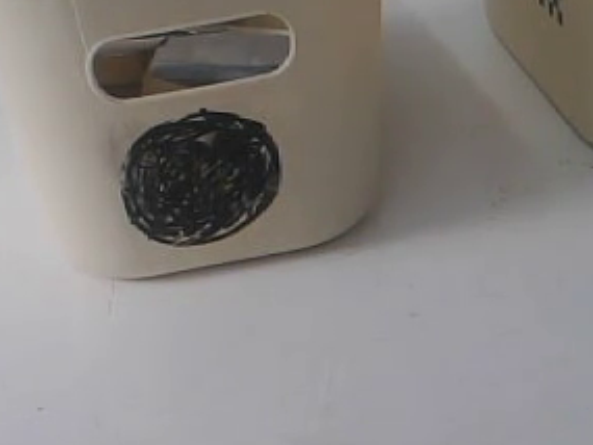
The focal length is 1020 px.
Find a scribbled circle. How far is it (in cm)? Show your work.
Position in the image: (202, 171)
Edges: (126, 203), (278, 153)
Size in pixels = √((278 - 126)² + (203 - 153)²) = 160 px
Real size ≈ 6.8 cm
Distance = focal length × real size / size in pixels = 1020 × 6.8 / 160 = 43.4 cm
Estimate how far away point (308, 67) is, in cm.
40.8
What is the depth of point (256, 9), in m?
0.384
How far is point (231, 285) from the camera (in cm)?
46.3
